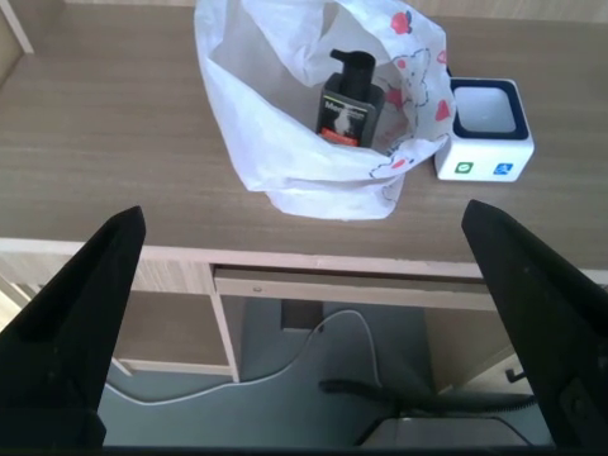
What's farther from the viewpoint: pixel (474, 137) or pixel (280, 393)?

pixel (280, 393)

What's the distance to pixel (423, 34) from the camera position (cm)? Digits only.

49.0

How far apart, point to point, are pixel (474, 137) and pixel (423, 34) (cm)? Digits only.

12.8

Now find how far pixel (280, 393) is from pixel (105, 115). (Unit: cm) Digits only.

77.3

